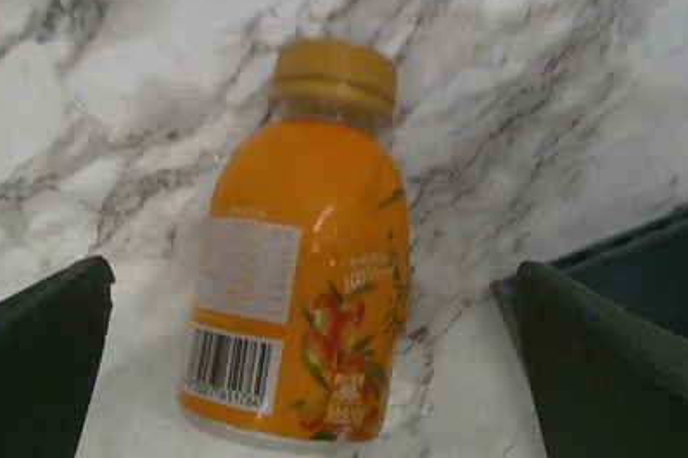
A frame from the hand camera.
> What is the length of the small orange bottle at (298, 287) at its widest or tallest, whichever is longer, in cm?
roughly 11.5 cm
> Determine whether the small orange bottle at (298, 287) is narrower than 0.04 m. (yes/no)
no
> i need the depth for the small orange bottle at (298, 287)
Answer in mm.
roughly 182 mm
